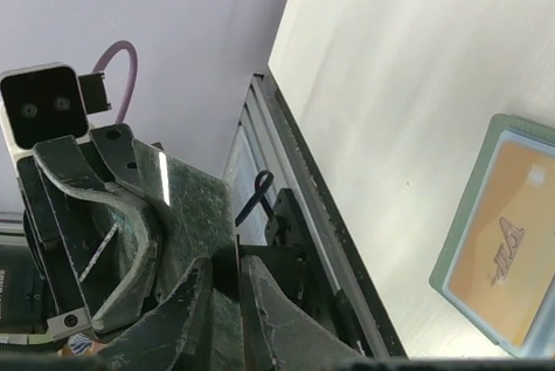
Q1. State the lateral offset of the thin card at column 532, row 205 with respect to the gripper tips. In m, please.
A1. Right 0.140 meters

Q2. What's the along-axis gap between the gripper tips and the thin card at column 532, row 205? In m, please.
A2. Approximately 0.066 meters

